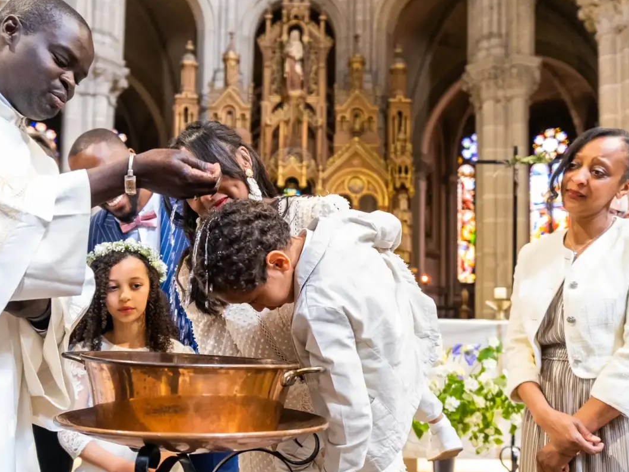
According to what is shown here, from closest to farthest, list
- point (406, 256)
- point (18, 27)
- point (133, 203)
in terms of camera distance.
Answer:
point (18, 27) < point (133, 203) < point (406, 256)

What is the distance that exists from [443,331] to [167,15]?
1233 centimetres

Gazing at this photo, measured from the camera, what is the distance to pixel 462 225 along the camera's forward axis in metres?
17.0

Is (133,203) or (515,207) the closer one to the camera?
(133,203)

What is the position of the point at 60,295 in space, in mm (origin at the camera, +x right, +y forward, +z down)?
(-457, 1159, 107)

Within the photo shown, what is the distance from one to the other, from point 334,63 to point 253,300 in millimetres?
13007

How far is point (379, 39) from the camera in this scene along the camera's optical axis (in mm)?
12990

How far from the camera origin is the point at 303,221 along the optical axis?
1.66m

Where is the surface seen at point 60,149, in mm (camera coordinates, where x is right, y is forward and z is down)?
(-4773, 12327, -1611)

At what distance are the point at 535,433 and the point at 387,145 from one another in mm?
10238

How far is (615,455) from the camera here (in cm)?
180

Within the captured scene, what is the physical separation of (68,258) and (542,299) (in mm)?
1444

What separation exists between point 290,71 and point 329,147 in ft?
4.72

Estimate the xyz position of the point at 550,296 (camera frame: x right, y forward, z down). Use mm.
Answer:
(708, 2017, 187)

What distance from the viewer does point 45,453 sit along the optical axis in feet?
7.01

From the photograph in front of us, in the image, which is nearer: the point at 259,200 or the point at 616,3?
the point at 259,200

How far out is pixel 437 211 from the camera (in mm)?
18530

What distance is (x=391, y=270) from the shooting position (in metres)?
1.59

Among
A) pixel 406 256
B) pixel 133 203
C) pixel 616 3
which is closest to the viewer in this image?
pixel 133 203

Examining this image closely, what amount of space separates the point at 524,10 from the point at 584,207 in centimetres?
1027

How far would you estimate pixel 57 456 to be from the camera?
2163mm

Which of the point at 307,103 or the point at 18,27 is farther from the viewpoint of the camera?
the point at 307,103

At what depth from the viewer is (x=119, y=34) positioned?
1143 cm
